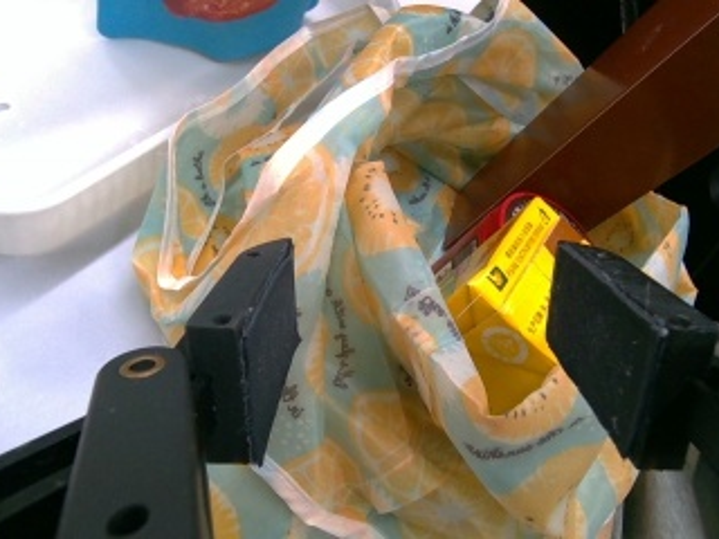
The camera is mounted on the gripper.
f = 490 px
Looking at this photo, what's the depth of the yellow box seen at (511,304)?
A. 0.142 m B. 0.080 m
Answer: A.
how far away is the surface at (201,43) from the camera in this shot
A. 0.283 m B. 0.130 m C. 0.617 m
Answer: A.
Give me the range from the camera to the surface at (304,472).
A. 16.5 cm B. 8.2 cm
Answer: A.
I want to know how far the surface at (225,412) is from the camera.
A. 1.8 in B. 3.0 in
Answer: B.
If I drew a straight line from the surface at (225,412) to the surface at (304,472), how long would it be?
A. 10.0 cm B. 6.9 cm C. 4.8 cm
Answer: A.
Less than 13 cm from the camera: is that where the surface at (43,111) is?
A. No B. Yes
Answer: A.
